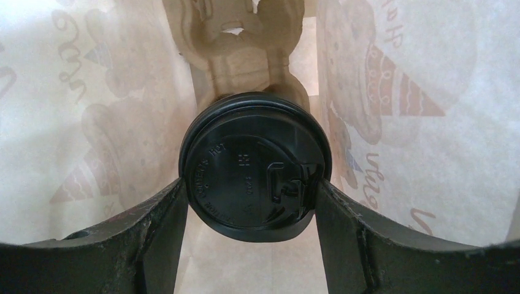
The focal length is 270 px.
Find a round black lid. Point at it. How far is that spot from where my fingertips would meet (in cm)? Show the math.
Where the fingertips would meet: at (253, 185), depth ≈ 14.9 cm
Round black lid: at (254, 159), depth ≈ 13.6 cm
Ahead = object depth - fingertip depth = 13.6 - 14.9 = -1.3 cm
Right of the fingertips ≈ 0.1 cm
Down from the fingertips ≈ -1.5 cm
Distance = √(ahead² + right² + down²) = √((-1.3)² + 0.1² + (-1.5)²) = 2.0 cm
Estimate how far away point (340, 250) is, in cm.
10.6
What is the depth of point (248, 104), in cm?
13.5
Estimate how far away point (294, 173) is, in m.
0.135
